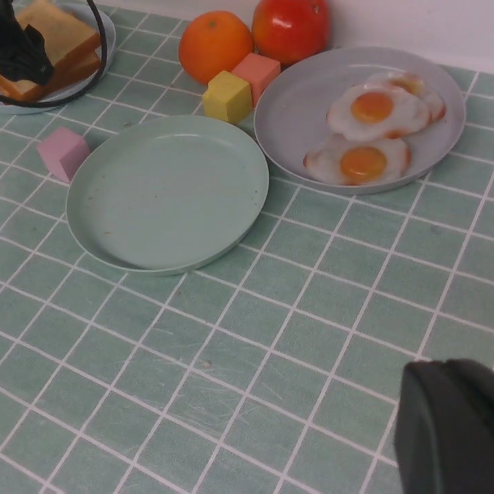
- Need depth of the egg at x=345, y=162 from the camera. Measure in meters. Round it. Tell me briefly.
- The distance between the lens and the egg at x=345, y=162 is 0.57 meters.
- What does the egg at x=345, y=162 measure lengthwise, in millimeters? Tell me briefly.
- The longest visible dimension of the egg at x=345, y=162 is 92 millimeters.
